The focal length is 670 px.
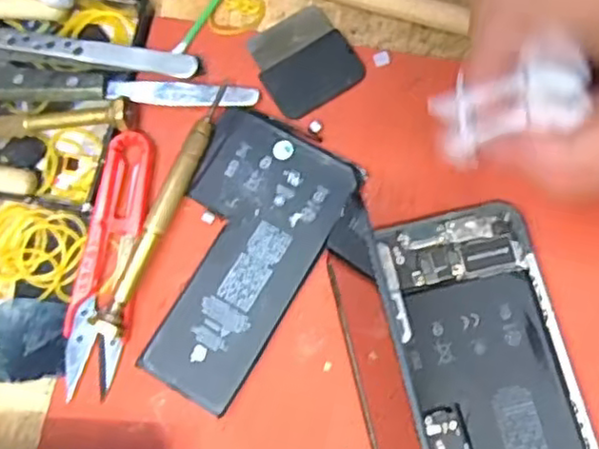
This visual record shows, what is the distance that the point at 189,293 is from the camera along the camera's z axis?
0.850 feet

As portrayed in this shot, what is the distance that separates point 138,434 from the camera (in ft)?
0.829

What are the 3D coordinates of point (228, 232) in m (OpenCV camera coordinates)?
(-0.028, 0.003, 0.264)

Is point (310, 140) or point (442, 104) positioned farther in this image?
point (310, 140)

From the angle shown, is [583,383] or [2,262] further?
[2,262]

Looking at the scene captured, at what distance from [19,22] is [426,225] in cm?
19.6

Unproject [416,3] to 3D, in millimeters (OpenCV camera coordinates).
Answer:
(49, -93, 279)

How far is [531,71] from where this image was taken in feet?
0.745

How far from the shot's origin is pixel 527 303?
24.9 centimetres

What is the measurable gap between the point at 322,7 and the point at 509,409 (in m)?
0.182

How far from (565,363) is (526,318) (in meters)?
0.021

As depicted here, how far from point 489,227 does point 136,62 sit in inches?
6.13

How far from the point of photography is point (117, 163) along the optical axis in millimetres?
269

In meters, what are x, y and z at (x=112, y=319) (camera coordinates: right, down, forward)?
(-0.069, 0.035, 0.247)

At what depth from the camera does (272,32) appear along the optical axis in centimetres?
28.2

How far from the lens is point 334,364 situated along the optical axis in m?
0.254

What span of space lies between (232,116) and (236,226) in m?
0.046

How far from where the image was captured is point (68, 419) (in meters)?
0.255

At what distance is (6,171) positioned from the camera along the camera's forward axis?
0.271 meters

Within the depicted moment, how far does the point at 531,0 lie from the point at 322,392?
0.506ft
